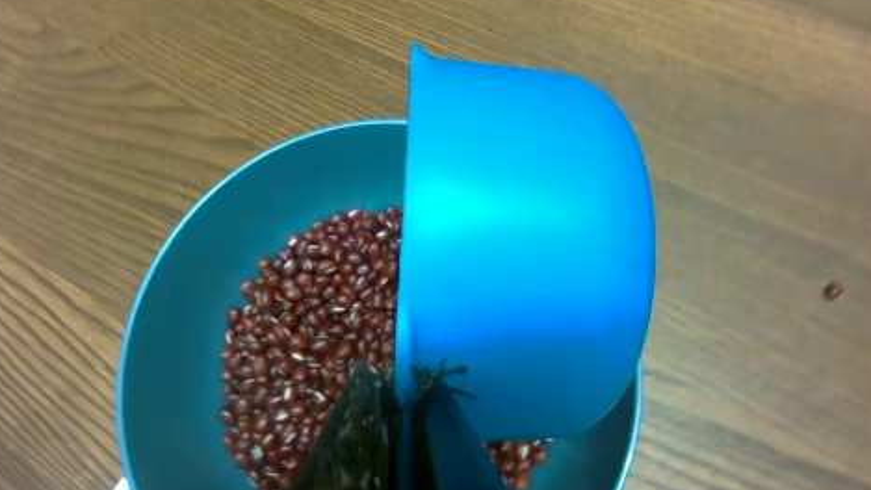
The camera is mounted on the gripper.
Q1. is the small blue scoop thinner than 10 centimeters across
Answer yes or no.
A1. Yes

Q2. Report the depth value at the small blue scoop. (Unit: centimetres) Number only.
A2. 9.6

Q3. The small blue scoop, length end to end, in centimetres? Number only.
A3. 6.7

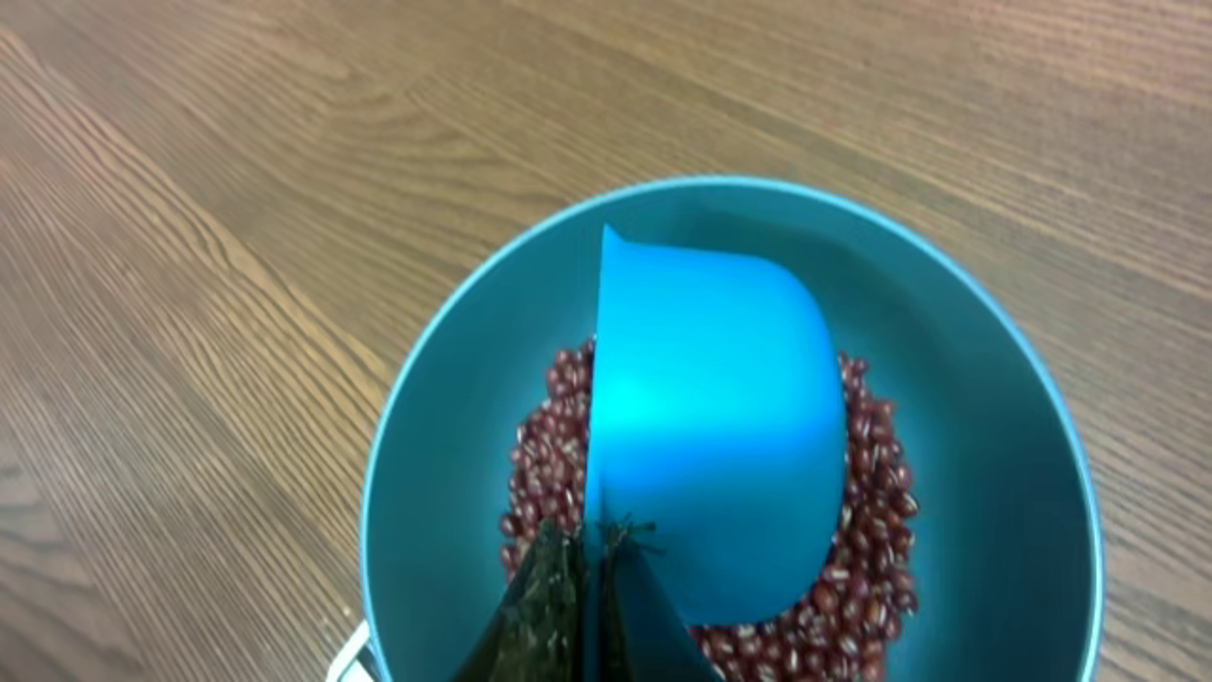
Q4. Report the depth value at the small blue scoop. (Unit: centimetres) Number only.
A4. 9.9

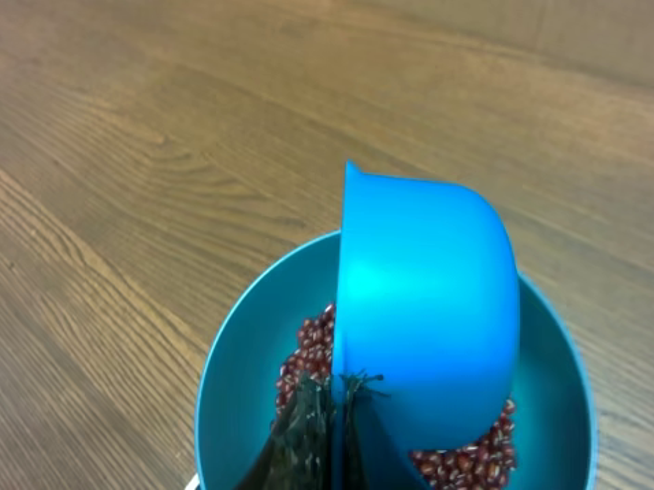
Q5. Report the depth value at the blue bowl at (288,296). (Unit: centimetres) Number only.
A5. 24.4

